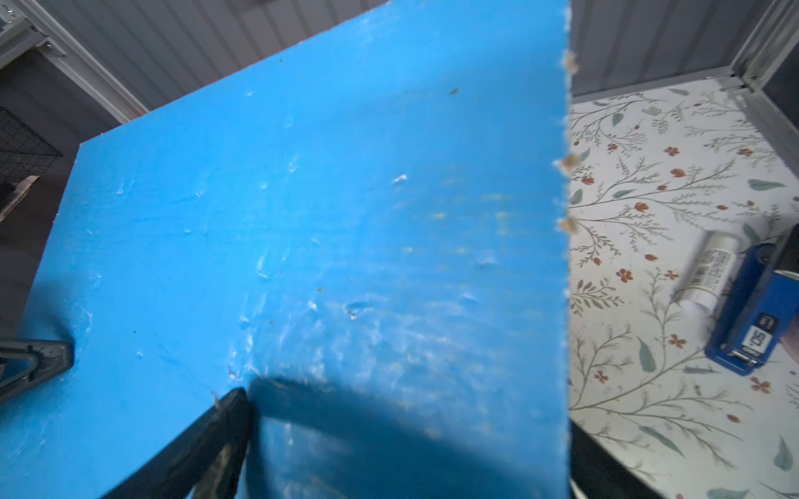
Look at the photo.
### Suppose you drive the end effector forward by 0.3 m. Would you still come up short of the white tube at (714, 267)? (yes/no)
no

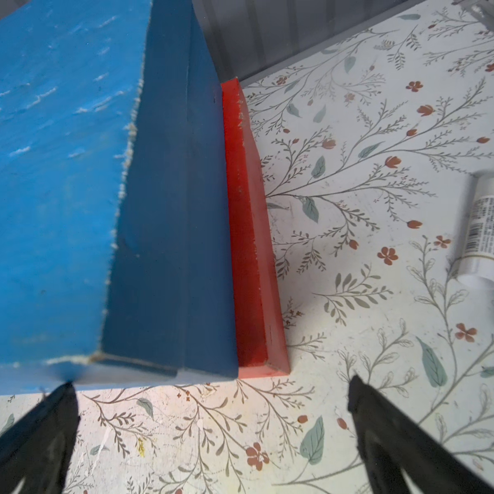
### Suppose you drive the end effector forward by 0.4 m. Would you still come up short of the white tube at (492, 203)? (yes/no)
no

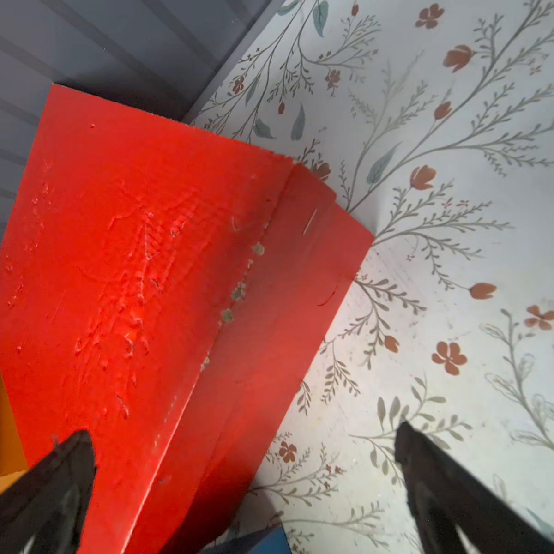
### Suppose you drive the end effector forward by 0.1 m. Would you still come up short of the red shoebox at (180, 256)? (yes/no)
no

